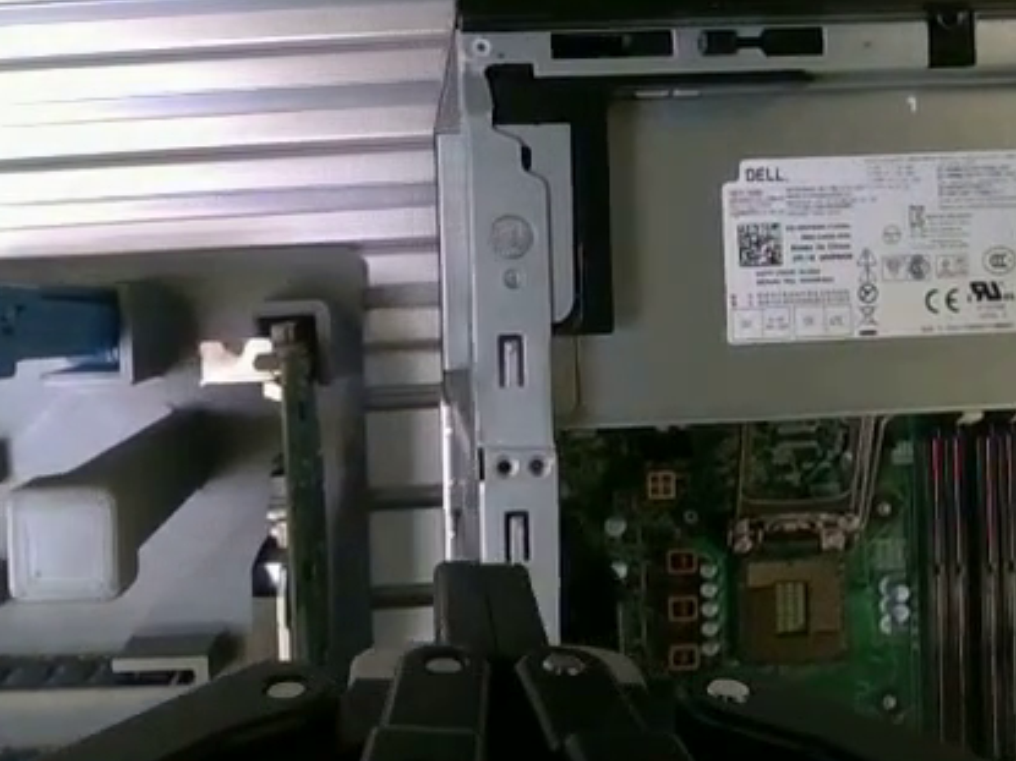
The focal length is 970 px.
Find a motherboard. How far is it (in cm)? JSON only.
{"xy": [889, 566], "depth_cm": 36.9}
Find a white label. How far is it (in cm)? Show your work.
Position in the image: (899, 245)
Edge pixels: (884, 157), (892, 335)
Span in pixels = √((892 - 884)² + (335 - 157)²) = 178 px
Actual span ≈ 4.2 cm
Distance from the camera = focal length × actual span / span in pixels = 970 × 4.2 / 178 = 22.9 cm
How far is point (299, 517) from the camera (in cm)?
31.0
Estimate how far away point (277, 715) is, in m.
0.100
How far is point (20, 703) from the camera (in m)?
0.360
